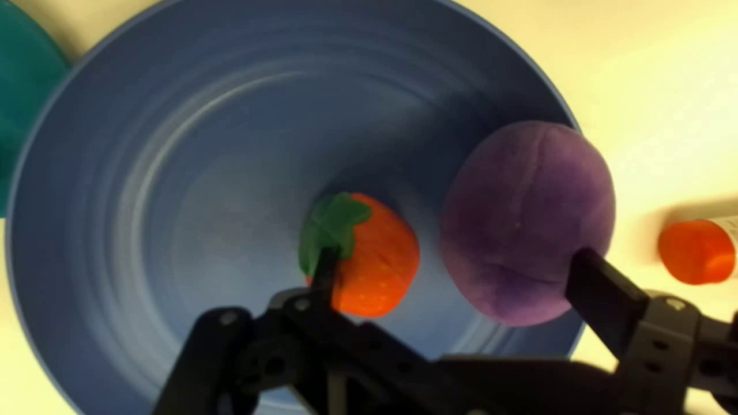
1. Which appears later when sweeping across the photo from right to left, the small round orange toy at <352, 225> or the round purple plush toy at <528, 209>?
The small round orange toy
2. The round purple plush toy at <528, 209> would end up on which side, right or left, if the picture were turned through 360°?
Right
